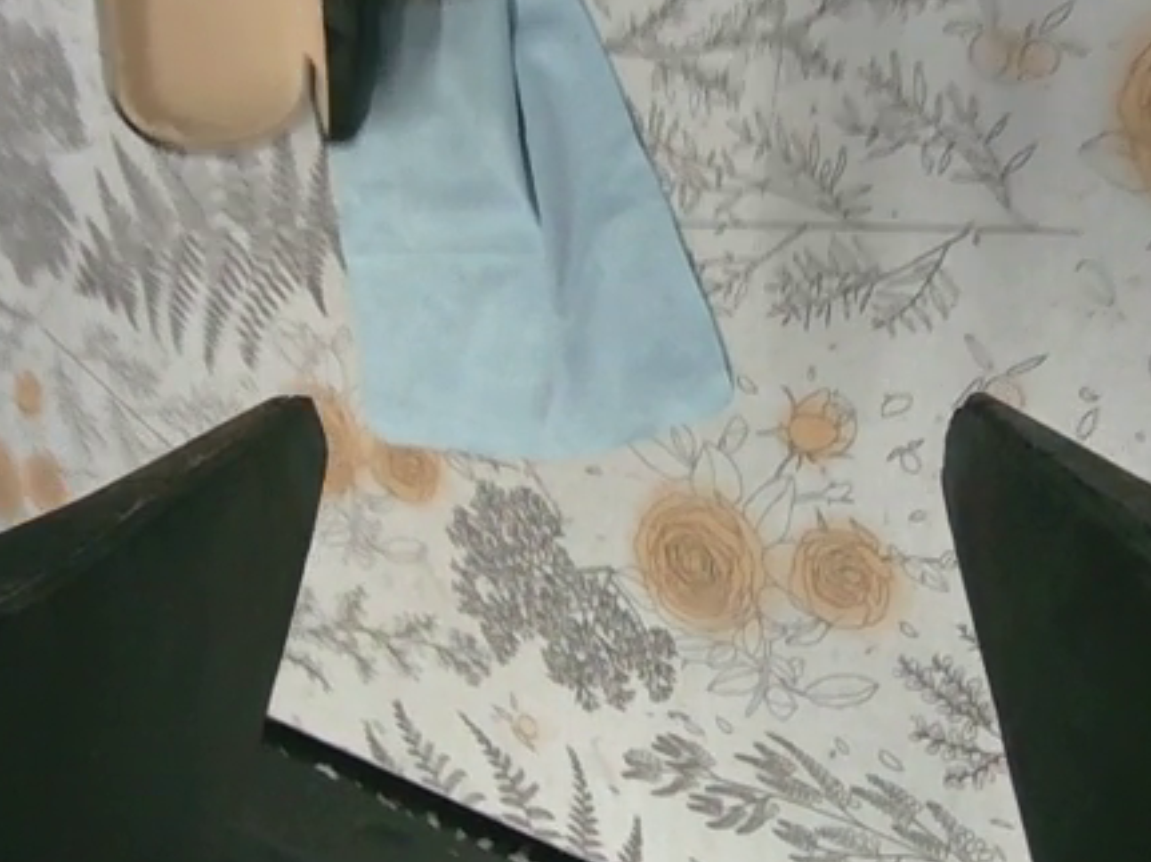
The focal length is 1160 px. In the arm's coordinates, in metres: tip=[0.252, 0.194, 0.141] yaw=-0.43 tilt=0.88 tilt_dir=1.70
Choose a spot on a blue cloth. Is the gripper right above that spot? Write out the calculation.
Blue cloth: pixel (540, 342)
Spot straight below the gripper: (959, 269)
Error right in the picture ~ -0.119 m
Error up in the picture ~ -0.030 m
Picture right, in the arm's axes = (cos(yaw), sin(yaw)) = (cos(-0.43), sin(-0.43)) = (0.909, -0.417)
Picture up, in the arm's axes = (-sin(yaw), cos(yaw)) = (0.417, 0.909)
Move = error right * picture right + error up * picture up = -0.119 * (0.909, -0.417) + (-0.030) * (0.417, 0.909) = (-0.121, 0.022) m
Target = tip + move = (0.252, 0.194) + (-0.121, 0.022) = (0.131, 0.216) m
Length of the move = sqrt((-0.121)**2 + 0.022**2) = 0.123 m
Lined up (within 0.02 m)? 0.123 >= 0.02, so no
